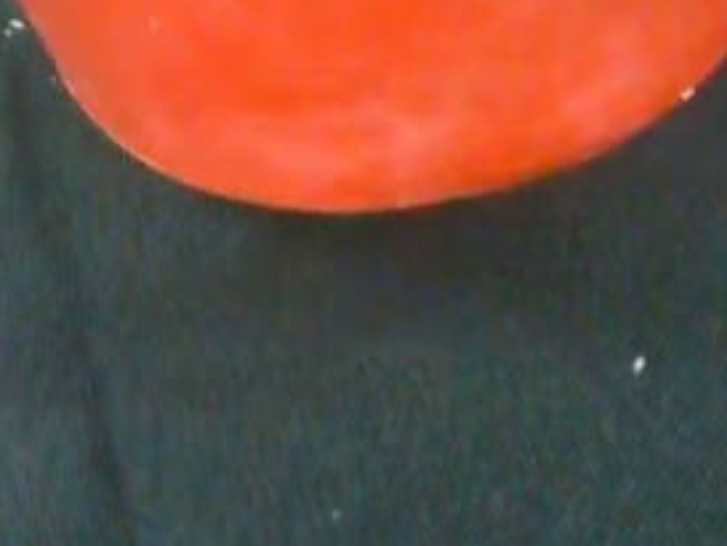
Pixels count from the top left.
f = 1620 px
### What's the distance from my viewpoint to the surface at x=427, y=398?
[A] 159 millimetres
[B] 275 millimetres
A

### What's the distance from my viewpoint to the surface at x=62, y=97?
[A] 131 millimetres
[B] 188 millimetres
B

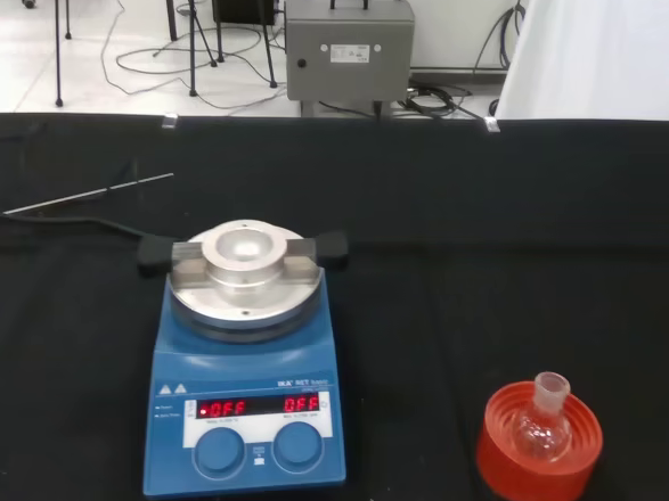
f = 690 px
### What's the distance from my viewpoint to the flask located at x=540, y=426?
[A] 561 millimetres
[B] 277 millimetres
A

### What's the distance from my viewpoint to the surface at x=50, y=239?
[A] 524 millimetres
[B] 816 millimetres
B

